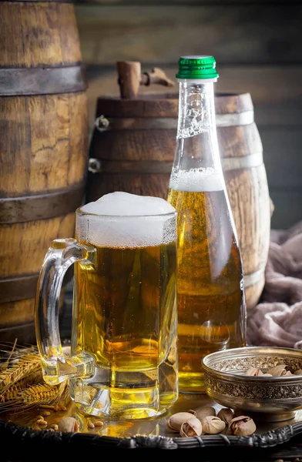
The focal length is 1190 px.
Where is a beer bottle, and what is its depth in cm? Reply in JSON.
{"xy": [204, 229], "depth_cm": 93.3}
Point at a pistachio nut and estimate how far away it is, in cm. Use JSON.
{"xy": [178, 420], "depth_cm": 84.1}
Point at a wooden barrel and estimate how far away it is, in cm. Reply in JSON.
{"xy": [152, 155], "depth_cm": 109.8}
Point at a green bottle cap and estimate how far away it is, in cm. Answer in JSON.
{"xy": [196, 67], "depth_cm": 88.8}
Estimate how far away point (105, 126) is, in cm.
111.6
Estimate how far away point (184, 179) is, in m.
0.930
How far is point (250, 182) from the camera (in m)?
1.126
